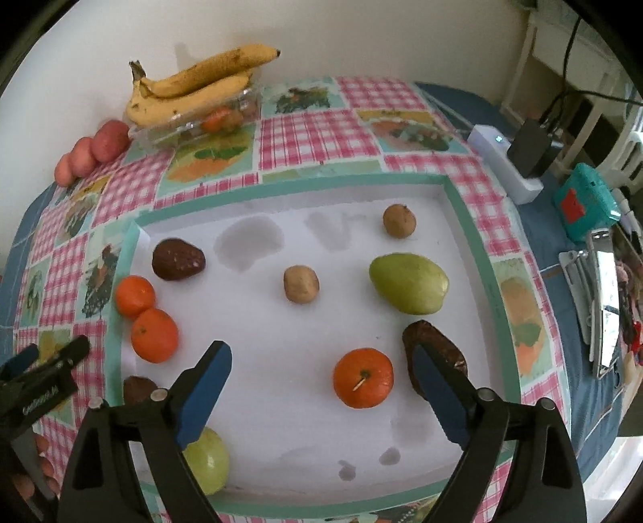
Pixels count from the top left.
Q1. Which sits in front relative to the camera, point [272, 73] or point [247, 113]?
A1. point [247, 113]

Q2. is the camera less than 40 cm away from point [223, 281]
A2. yes

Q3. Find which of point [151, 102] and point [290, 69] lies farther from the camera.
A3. point [290, 69]

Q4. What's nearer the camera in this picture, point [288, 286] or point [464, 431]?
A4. point [464, 431]

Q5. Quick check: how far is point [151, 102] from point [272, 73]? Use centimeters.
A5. 20.4 cm

